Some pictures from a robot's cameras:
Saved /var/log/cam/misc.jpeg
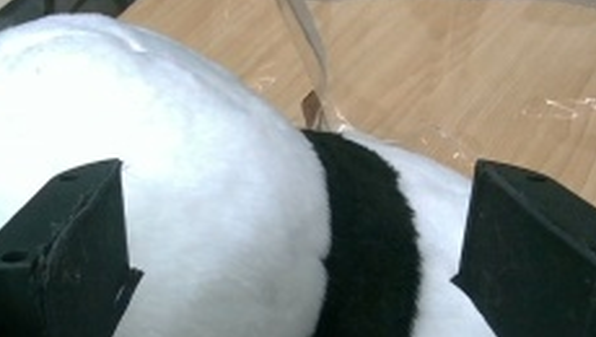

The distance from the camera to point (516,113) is 38.0 centimeters.
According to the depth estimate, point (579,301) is 7.5 centimeters from the camera.
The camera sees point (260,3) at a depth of 47.7 centimeters.
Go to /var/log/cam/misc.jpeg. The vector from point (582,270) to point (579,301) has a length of 0.4 centimeters.
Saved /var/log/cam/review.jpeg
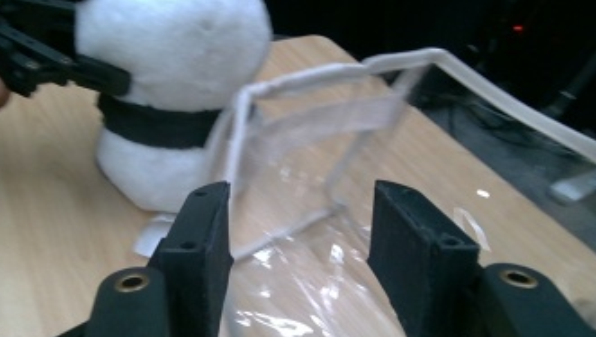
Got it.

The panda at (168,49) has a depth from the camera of 27.0 centimeters.
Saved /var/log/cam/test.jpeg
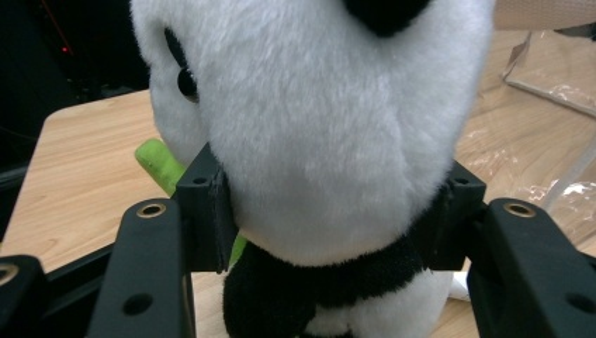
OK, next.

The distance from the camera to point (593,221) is 22.8 centimeters.
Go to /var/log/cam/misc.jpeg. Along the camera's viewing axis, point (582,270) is 7.5 centimeters out.
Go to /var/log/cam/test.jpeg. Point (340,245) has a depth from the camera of 8.3 centimeters.
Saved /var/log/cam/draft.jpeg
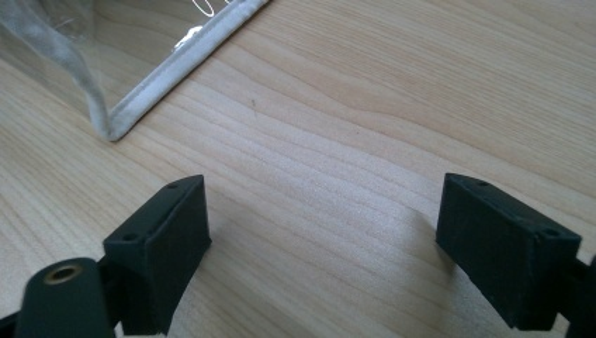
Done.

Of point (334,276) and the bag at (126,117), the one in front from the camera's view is point (334,276).
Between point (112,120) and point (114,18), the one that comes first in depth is point (112,120).
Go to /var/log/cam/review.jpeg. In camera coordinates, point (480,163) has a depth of 52.6 centimeters.
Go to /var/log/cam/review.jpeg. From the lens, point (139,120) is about 30.4 centimeters away.
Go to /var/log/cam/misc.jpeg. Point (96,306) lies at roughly 8.7 centimeters from the camera.
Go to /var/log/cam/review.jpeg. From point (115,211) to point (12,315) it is 11.7 centimeters.
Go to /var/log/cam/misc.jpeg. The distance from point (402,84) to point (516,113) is 7.7 centimeters.
